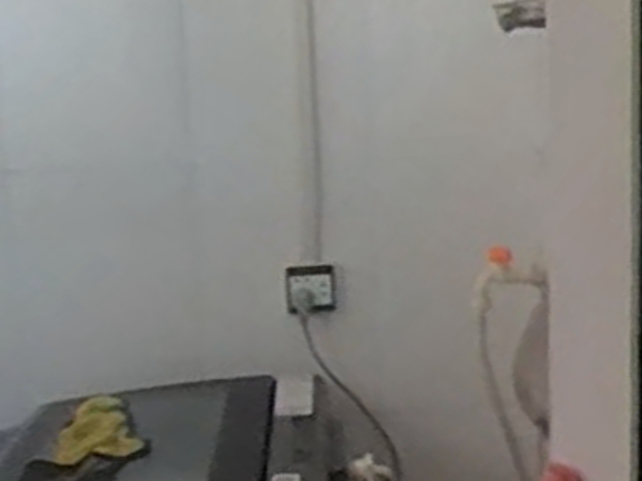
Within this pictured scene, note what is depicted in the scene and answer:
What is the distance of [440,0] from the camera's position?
5.353 ft

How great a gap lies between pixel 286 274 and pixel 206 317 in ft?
0.56

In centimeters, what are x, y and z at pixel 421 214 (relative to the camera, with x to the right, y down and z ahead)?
(15.3, -4.0, 171.6)

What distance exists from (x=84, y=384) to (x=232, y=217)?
1.477ft

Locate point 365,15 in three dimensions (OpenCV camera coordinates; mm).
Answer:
(64, -326, 1625)

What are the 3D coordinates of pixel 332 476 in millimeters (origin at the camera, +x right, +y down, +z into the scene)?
(15, 310, 1483)

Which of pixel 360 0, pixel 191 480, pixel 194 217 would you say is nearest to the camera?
pixel 191 480

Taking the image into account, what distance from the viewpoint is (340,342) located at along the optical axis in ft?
5.86

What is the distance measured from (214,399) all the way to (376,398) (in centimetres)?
25.6

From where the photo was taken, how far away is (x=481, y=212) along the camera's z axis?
169.7 cm

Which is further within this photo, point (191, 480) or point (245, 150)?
point (245, 150)

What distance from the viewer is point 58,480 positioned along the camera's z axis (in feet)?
4.76

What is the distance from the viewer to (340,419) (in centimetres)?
161.3

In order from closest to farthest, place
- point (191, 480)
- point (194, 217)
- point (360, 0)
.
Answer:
point (191, 480) < point (360, 0) < point (194, 217)

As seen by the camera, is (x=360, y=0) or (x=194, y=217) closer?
(x=360, y=0)

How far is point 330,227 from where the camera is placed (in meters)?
1.74

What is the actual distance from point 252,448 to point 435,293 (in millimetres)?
445

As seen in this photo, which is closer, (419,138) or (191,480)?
(191,480)

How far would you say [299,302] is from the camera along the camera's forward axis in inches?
70.05

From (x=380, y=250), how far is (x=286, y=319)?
0.639 feet

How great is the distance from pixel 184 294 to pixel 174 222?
119 mm

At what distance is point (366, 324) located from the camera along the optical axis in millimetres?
1762

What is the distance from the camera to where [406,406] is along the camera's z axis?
5.721 feet
